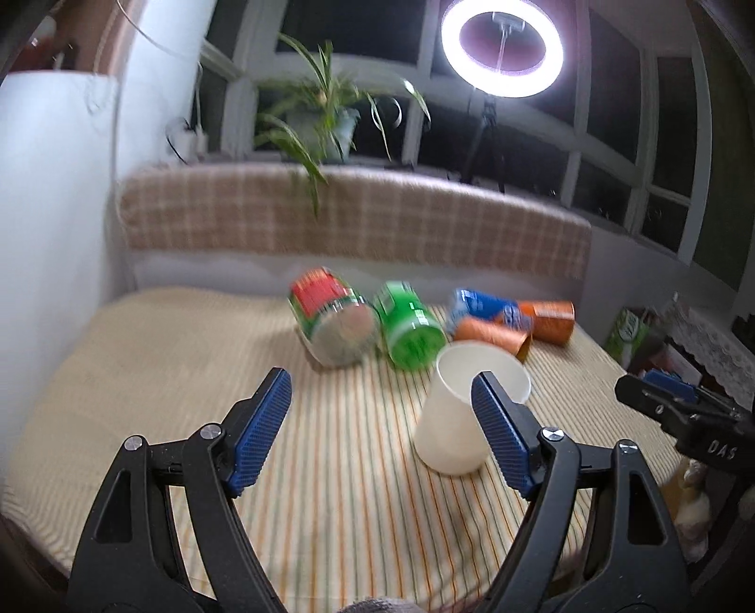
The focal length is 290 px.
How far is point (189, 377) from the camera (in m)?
0.253
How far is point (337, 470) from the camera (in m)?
0.202
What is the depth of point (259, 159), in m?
1.004
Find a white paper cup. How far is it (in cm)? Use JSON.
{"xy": [449, 439], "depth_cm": 18.8}
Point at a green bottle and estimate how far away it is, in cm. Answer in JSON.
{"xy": [413, 333], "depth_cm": 30.4}
